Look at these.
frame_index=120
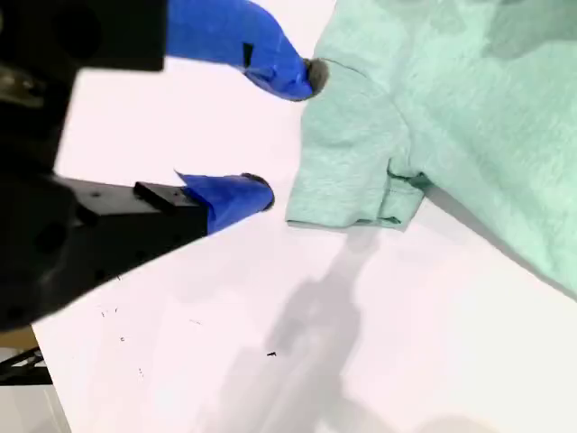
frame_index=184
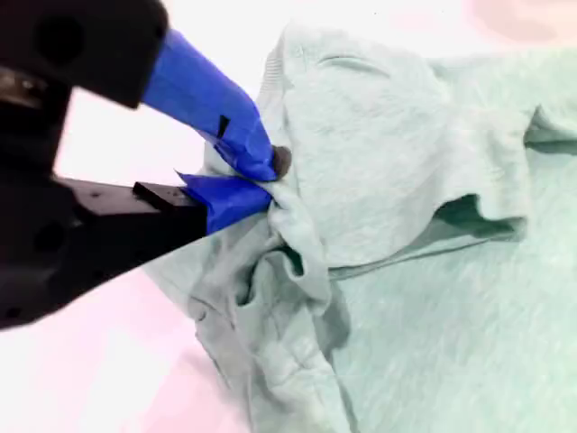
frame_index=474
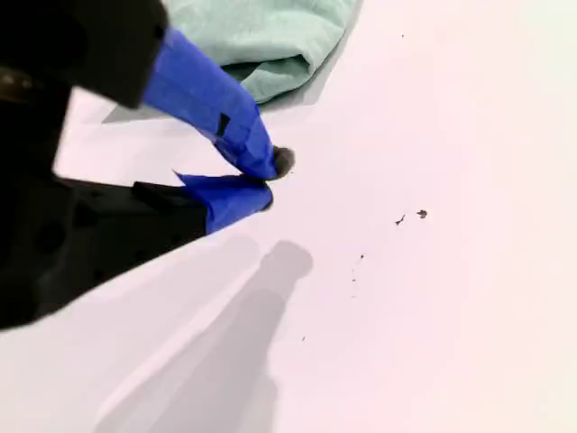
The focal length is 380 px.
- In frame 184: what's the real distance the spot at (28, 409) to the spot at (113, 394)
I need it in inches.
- 2.9 inches.
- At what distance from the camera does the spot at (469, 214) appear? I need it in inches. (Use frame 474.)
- 5.0 inches.
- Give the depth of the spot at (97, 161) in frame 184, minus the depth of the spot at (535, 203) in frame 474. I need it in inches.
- 5.6 inches.
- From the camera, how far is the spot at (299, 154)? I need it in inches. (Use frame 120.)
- 8.1 inches.
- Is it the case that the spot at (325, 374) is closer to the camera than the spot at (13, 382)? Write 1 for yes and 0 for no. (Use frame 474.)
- 1
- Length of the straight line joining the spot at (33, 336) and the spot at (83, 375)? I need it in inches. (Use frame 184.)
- 2.6 inches.
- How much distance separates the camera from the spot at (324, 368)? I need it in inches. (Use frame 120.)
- 6.5 inches.
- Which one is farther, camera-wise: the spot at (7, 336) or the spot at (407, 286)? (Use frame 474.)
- The spot at (7, 336).
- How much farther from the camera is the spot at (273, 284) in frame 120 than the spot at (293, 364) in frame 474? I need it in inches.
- 3.1 inches.
